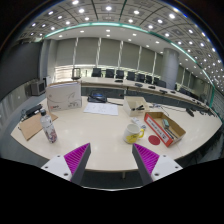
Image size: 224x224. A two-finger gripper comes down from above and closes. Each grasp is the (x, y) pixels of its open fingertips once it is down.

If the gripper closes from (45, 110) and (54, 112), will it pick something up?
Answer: No

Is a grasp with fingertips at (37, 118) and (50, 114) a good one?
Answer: Yes

